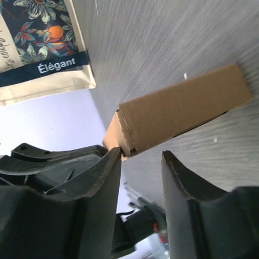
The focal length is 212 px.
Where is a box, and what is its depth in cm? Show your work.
Pixel: (182, 110)
Endpoints: (164, 88), (184, 132)
Size in the image = √((184 - 164)² + (132 - 88)²) = 48 px
True size ≈ 2.6 cm
Depth = focal length × true size / size in the image = 212 × 2.6 / 48 = 11.5 cm
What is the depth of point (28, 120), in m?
0.721
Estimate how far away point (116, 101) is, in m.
0.443
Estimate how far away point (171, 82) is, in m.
0.213
